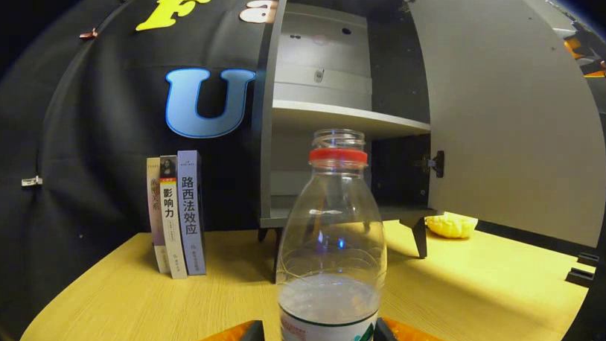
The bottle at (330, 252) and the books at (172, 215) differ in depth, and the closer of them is the bottle.
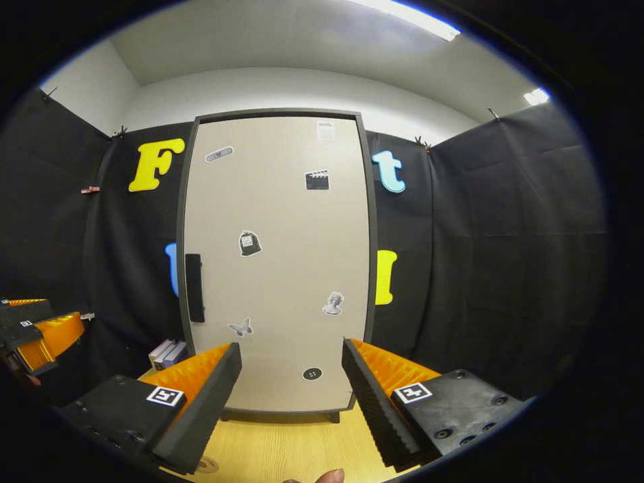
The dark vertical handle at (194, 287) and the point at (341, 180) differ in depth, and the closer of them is the dark vertical handle at (194, 287).
